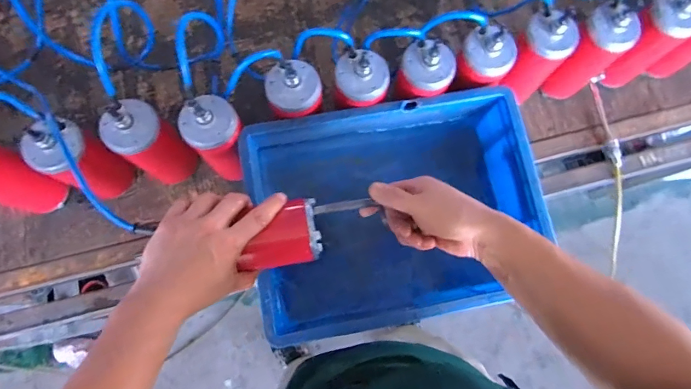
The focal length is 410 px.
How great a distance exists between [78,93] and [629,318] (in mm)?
881

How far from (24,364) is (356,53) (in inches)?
59.32

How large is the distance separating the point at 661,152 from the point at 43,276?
41.90 inches

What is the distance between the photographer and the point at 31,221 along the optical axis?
26.15 inches

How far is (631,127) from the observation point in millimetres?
717

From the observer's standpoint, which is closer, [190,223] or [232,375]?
[190,223]

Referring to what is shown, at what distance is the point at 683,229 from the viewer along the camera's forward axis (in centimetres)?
144.7

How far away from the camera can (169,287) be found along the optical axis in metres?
0.404

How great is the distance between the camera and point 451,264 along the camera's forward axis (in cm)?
59.3

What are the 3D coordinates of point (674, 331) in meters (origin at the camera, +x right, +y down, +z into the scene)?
(0.294, 0.122, 0.363)

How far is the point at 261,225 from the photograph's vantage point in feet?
1.493

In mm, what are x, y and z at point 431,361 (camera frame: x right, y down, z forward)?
(106, 207, 504)

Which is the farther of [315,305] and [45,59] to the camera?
[45,59]

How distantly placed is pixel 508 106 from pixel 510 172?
9.9 centimetres

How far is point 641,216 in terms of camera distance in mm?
1448

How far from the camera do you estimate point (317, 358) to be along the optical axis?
550 mm

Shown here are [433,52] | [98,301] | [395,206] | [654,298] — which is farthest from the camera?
[654,298]

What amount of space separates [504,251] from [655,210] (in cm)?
137.4

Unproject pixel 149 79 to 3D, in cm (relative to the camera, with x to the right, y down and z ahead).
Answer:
(-36.1, -21.1, 74.7)

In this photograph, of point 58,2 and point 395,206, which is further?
point 58,2

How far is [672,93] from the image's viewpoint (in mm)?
750

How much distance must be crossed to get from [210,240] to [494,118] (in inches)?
17.91

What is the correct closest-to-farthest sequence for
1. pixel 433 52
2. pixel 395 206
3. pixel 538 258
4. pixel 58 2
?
pixel 538 258 < pixel 395 206 < pixel 433 52 < pixel 58 2
